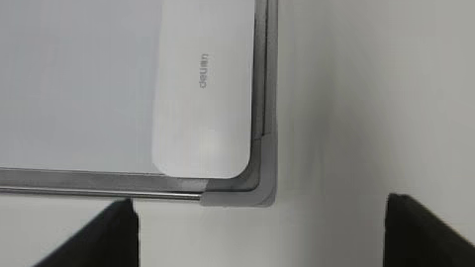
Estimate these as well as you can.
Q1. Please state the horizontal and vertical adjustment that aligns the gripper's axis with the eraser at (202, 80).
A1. Left 33 mm; down 25 mm.

